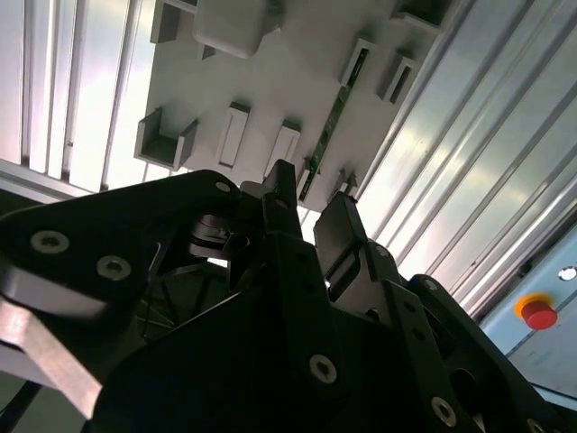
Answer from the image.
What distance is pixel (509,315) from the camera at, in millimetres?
379 mm
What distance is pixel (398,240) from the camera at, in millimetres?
380 mm
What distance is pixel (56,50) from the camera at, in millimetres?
299 mm
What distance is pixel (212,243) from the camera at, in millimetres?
114 mm
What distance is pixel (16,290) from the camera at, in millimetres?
64 mm
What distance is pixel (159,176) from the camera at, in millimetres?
355 mm
